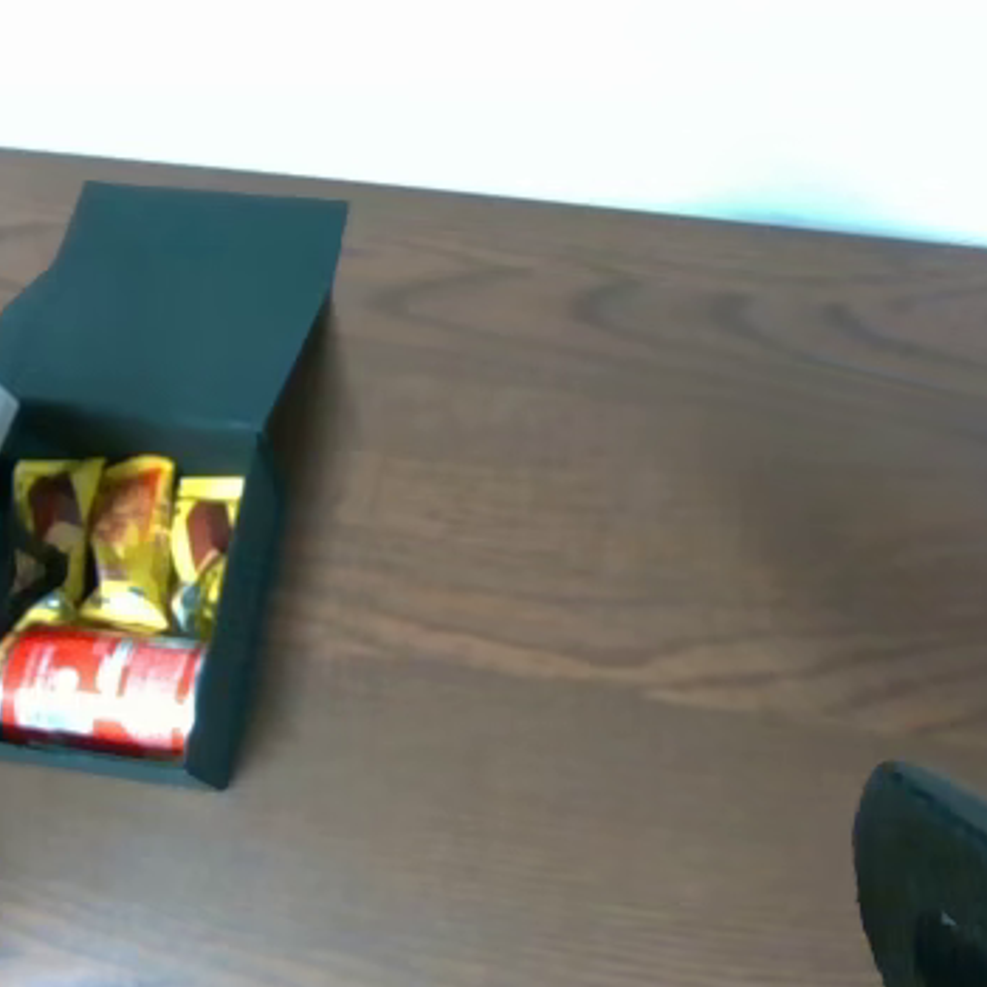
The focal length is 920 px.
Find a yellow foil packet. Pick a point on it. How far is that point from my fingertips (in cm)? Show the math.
Where the fingertips would meet: at (398, 838), depth ~ 9.5 cm
Yellow foil packet: at (131, 511), depth ~ 52.2 cm
Ahead = object depth - fingertip depth = 52.2 - 9.5 = 42.7 cm
Right of the fingertips ~ -15.3 cm
Down from the fingertips ~ -3.0 cm
Straight-line distance = sqrt(ahead**2 + right**2 + down**2) = sqrt(42.7**2 + (-15.3)**2 + (-3.0)**2) = 45.5 cm
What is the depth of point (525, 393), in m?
0.592
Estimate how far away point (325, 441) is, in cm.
58.1
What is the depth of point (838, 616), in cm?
52.2
